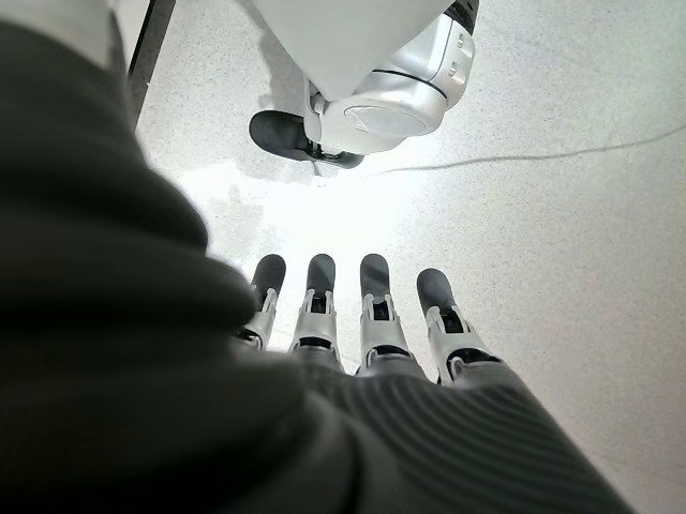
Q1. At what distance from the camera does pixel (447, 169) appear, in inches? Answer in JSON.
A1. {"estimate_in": 21.8}

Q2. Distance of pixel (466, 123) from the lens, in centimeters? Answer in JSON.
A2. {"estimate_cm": 54.0}

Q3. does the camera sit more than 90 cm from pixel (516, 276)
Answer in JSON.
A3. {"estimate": false}

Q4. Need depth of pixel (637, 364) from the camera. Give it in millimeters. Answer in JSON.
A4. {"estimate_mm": 639}

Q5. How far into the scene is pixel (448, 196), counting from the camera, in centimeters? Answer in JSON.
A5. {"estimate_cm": 56.4}

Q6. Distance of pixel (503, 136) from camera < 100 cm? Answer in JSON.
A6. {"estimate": true}

